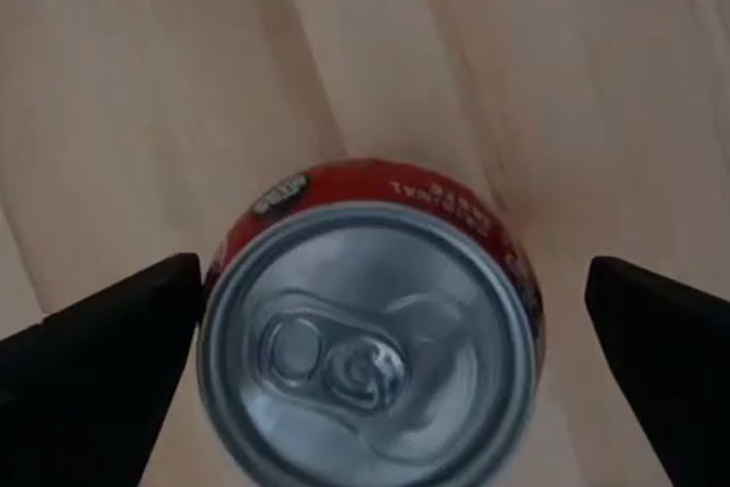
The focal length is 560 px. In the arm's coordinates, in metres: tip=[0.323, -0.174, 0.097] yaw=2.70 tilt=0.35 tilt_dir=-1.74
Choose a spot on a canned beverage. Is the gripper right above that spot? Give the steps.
Canned beverage: pixel (373, 338)
Where the gripper would land: (400, 285)
Gap right in the image ≈ -0.004 m
Gap up in the image ≈ -0.004 m
Image right, in the arm's axes = (cos(yaw), sin(yaw)) = (cos(2.70), sin(2.70)) = (-0.904, 0.427)
Image up, in the arm's axes = (-sin(yaw), cos(yaw)) = (-0.427, -0.904)
Move = gap right × image right + gap up × image up = -0.004 × (-0.904, 0.427) + (-0.004) × (-0.427, -0.904) = (0.005, 0.002) m
New position = tip + move = (0.323, -0.174) + (0.005, 0.002) = (0.328, -0.172) m
Length of the move = √(0.005² + 0.002²) = 0.005 m
Lined up (within 0.02 m)? 0.005 < 0.02, so yes
